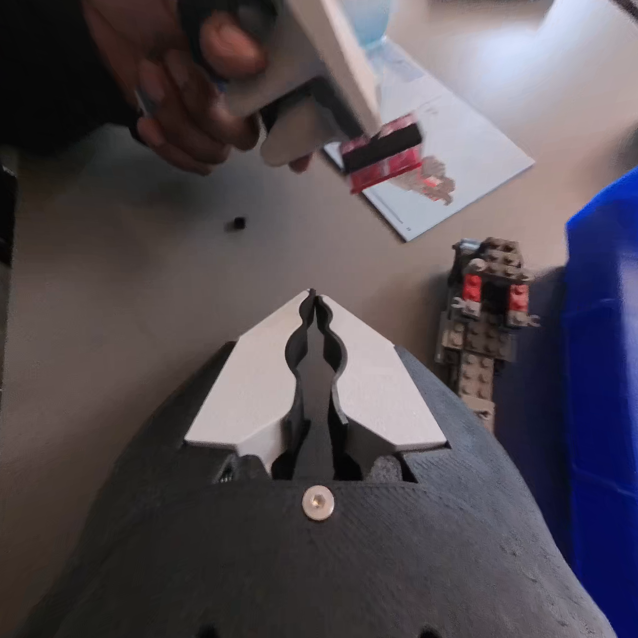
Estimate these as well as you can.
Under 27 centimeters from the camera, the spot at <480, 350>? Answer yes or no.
Yes.
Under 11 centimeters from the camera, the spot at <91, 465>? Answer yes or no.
No.
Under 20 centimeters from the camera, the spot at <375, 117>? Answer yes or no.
Yes.
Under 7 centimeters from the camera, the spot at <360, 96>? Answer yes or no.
No.
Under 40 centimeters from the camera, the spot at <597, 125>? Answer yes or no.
Yes.
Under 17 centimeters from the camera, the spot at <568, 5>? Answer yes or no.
No.
